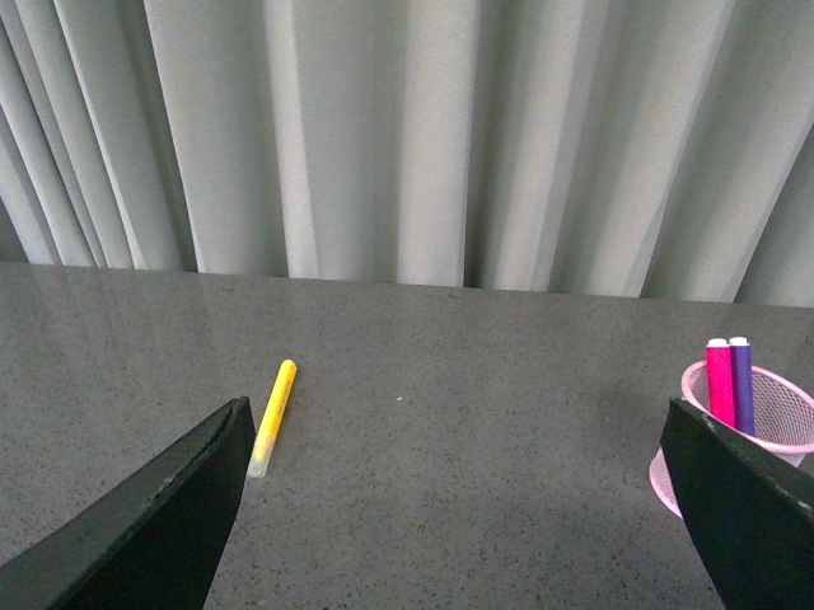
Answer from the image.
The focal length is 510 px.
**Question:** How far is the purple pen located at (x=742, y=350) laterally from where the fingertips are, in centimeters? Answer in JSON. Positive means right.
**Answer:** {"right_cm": 23.8}

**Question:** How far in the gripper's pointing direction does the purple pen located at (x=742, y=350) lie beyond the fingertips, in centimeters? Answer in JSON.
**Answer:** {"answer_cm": 22.9}

